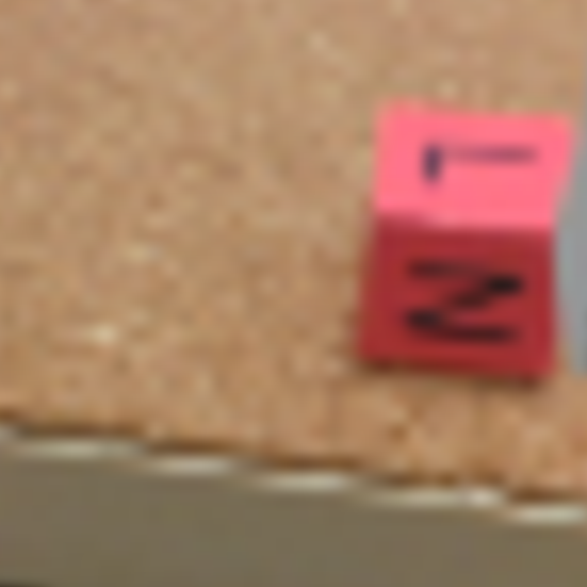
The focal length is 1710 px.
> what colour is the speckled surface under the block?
Brown
> How far back from the lens is point <236, 252>?
It's roughly 0.335 m from the lens.
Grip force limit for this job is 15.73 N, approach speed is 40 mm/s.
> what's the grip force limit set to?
The grip force limit is 15.73 N.
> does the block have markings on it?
Yes, there are dark markings on the block.
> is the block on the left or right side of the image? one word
Right
